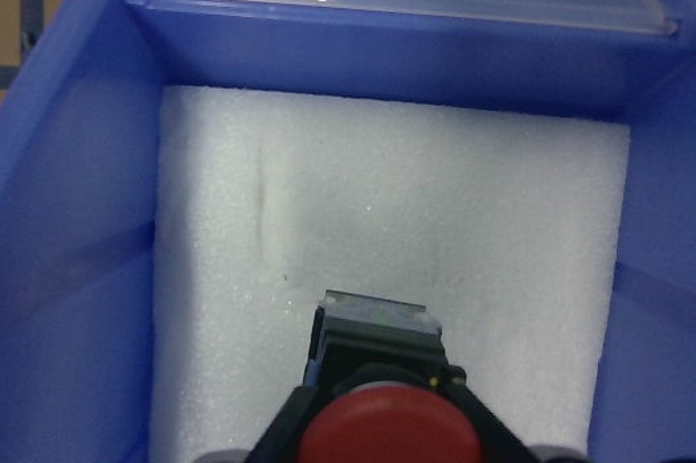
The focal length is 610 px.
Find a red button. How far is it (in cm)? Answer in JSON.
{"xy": [393, 449], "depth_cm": 11.5}
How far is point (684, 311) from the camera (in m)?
0.184
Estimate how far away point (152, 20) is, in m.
0.190
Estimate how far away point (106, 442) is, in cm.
20.0
